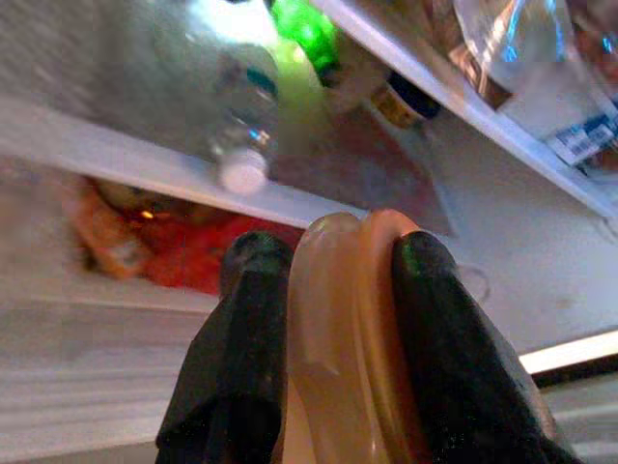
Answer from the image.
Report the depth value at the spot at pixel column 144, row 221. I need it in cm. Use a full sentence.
Measured from the camera, the spot at pixel column 144, row 221 is 41.4 centimetres away.
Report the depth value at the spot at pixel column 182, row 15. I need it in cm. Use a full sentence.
Measured from the camera, the spot at pixel column 182, row 15 is 34.7 centimetres away.
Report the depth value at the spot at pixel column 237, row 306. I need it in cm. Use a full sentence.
Measured from the camera, the spot at pixel column 237, row 306 is 6.9 centimetres away.
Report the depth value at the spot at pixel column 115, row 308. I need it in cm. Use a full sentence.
Measured from the camera, the spot at pixel column 115, row 308 is 41.8 centimetres away.
